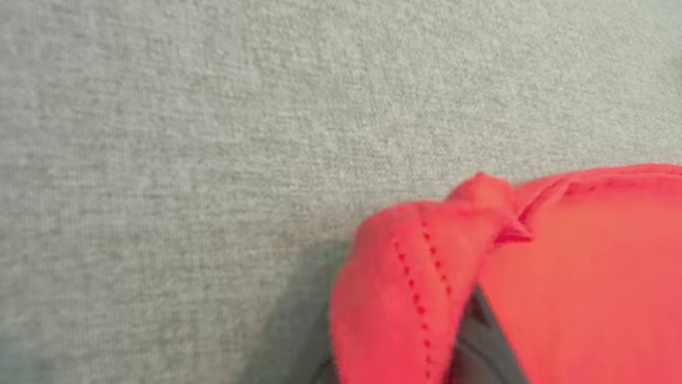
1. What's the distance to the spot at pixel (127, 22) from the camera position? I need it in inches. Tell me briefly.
The depth of the spot at pixel (127, 22) is 3.5in.
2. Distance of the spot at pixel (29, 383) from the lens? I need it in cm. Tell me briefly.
From where the picture was taken, the spot at pixel (29, 383) is about 6.6cm away.
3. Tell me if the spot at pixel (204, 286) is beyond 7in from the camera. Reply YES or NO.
NO
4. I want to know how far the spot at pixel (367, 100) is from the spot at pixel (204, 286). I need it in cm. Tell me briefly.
The distance separating the spot at pixel (367, 100) and the spot at pixel (204, 286) is roughly 5.5cm.
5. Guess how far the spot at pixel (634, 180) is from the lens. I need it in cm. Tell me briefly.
Looking through the camera, the spot at pixel (634, 180) is about 15.9cm away.
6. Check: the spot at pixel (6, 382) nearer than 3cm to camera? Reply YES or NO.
NO
